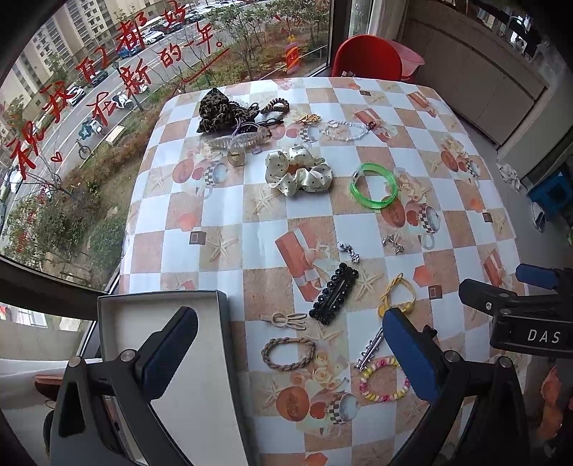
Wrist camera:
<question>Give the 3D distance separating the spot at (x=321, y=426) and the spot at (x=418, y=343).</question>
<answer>24.3 centimetres</answer>
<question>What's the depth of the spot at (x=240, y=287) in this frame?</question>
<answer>27.9 centimetres</answer>
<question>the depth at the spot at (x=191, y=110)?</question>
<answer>40.3 centimetres</answer>
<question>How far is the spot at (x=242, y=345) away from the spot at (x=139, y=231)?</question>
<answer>24.7 centimetres</answer>
